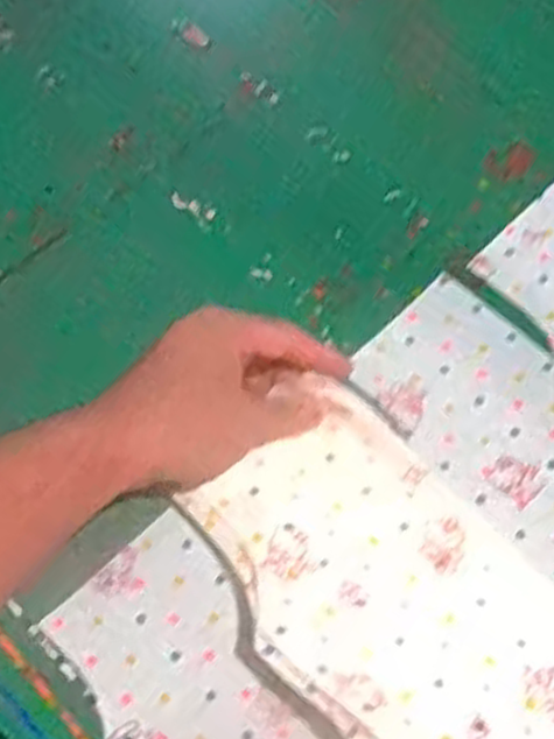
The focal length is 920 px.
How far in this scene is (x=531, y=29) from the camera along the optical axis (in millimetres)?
720

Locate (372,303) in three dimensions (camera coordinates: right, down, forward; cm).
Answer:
(6.3, -4.2, 60.9)

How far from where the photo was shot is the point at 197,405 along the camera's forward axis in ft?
1.63

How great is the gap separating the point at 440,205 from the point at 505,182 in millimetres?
50

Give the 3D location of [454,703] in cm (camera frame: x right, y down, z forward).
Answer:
(9.2, 17.4, 46.8)

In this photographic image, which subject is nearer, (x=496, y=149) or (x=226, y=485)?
(x=226, y=485)

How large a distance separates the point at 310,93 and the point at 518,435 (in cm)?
30.4

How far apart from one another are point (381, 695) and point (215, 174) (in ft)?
1.24

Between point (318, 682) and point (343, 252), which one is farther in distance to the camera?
point (343, 252)

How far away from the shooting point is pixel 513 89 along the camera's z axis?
27.32 inches

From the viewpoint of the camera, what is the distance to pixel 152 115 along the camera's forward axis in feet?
2.25

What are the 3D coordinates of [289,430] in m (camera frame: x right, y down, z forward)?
(0.007, 0.037, 0.541)

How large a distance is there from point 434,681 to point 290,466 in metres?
0.14

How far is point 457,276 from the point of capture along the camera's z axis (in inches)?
24.26

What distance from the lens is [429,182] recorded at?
0.66 meters

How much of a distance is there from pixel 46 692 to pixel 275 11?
1.747ft

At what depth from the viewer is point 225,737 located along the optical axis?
0.48m

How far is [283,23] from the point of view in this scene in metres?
0.73

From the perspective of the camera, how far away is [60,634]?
50.8 cm

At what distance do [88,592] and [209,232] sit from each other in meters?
0.26

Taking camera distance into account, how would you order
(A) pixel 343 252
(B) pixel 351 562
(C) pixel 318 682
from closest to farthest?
(C) pixel 318 682
(B) pixel 351 562
(A) pixel 343 252

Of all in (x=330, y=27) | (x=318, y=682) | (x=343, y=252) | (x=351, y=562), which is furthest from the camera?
(x=330, y=27)

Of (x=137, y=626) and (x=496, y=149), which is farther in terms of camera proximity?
(x=496, y=149)
